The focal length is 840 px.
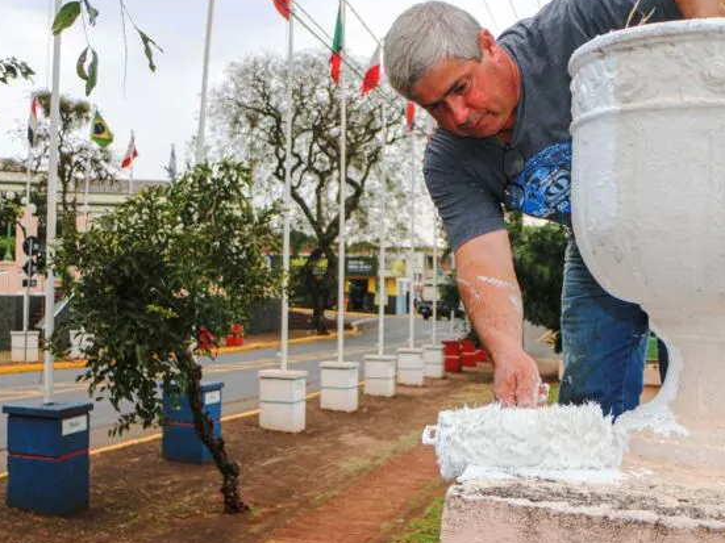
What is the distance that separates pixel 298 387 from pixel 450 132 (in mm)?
9435

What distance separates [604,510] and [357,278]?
197ft

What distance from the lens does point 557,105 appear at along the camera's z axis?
83.2 inches

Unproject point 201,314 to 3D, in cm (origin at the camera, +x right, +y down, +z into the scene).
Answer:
(-131, 35, 681)

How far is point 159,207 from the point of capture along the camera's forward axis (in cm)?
692

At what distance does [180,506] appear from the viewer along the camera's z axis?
7.43 meters

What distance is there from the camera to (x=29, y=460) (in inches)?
271

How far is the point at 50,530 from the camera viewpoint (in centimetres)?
651

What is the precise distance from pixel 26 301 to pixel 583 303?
69.0ft

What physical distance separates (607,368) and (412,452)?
8337 mm

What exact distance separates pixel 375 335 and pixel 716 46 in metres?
38.0

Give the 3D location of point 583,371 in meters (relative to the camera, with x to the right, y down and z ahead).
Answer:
(0.61, 0.28, 2.34)

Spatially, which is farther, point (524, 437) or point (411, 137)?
point (411, 137)

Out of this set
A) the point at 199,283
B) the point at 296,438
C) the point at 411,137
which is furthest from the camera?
the point at 411,137

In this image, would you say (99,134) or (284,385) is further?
(99,134)

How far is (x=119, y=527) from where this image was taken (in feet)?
21.9

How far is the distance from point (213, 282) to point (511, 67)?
5.32m

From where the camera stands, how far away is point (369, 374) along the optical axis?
16.0 metres

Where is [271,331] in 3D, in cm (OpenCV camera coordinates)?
(-433, 288, 3985)

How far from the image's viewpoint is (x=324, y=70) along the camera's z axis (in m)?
31.0

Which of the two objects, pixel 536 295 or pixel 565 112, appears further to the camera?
pixel 536 295

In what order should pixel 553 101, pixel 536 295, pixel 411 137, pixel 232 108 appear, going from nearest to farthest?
pixel 553 101 → pixel 536 295 → pixel 411 137 → pixel 232 108

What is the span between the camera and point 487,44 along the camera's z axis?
2003 millimetres
